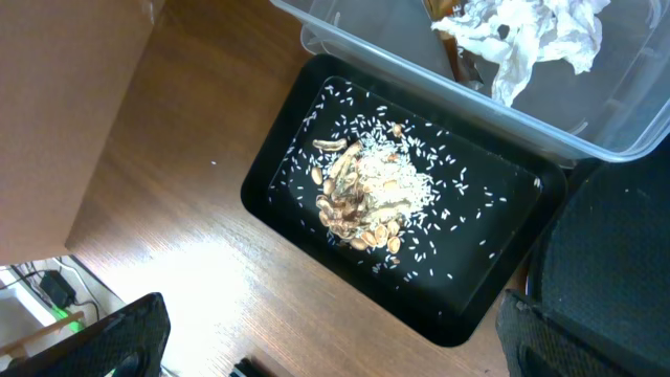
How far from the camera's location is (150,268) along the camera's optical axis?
475mm

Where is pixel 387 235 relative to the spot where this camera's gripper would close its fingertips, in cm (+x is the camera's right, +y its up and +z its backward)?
(5.5, -1.4, -26.1)

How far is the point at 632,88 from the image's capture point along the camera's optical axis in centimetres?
28.9

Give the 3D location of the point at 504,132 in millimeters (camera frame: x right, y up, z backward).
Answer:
(151, 52, -305)

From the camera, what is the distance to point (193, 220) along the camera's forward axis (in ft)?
1.479

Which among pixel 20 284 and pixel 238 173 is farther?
pixel 20 284

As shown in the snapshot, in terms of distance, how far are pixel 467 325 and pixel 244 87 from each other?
367 millimetres

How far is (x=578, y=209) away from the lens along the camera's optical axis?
0.992 ft

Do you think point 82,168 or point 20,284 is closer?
point 82,168

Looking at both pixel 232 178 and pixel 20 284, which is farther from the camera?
pixel 20 284

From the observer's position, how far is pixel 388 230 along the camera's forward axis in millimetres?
356

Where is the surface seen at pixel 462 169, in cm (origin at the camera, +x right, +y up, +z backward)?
(12.5, 2.0, -33.6)

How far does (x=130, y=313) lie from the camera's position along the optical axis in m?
0.079

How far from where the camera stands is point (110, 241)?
50.2 centimetres

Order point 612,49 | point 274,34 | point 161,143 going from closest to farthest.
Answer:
1. point 612,49
2. point 274,34
3. point 161,143

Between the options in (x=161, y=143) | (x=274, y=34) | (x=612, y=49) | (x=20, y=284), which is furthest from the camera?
(x=20, y=284)

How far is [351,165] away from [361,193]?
32 mm

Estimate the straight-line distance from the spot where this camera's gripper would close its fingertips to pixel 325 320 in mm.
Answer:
311

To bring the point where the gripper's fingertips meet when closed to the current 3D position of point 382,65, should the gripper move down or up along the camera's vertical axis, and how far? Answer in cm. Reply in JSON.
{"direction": "up", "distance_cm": 14.4}

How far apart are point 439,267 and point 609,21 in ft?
0.887

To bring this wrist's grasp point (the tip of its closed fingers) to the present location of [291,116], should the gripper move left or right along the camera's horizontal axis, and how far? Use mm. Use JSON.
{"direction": "left", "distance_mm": 49}

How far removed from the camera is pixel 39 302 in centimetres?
176.9

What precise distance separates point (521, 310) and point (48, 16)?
51.0 cm

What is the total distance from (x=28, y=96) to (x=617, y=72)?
611mm

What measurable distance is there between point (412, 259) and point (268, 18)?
335 millimetres

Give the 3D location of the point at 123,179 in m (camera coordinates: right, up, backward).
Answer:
(-0.313, 0.015, -0.495)

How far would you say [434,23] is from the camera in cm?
30.5
